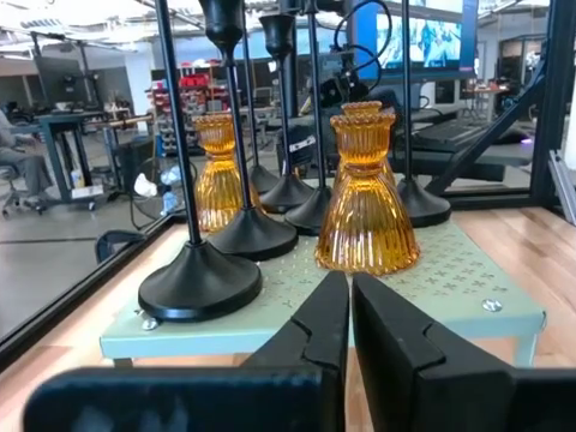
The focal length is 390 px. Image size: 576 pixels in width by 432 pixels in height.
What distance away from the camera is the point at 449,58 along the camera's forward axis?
1222 mm

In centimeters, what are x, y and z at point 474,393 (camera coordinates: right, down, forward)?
(2.0, 1.9, 4.0)

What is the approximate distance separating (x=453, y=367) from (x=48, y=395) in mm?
51

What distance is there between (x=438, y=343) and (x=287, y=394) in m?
0.039

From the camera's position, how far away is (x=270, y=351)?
0.063 m

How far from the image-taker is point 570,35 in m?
0.613

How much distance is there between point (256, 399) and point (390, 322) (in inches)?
1.71

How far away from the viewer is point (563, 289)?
42.3 cm

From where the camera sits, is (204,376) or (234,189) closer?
(204,376)

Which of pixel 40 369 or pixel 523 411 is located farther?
pixel 40 369

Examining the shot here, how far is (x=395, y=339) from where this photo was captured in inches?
2.62

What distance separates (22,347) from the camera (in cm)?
42.9

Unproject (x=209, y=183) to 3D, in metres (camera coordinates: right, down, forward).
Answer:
(-0.068, -0.029, 0.349)

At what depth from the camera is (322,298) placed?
0.284 ft

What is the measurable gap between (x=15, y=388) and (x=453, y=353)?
17.56 inches

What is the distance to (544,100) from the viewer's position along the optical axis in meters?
0.661
